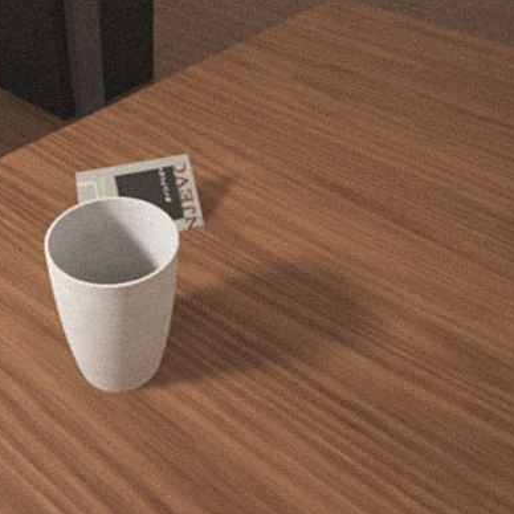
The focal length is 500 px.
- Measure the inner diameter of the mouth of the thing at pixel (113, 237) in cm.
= 7.7
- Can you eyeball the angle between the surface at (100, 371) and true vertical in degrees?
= 7
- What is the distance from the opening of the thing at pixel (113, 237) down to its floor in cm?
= 11.8
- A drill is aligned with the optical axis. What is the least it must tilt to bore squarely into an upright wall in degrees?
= 44
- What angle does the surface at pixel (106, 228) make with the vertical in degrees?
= 1
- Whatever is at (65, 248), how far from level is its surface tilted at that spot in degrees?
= 89
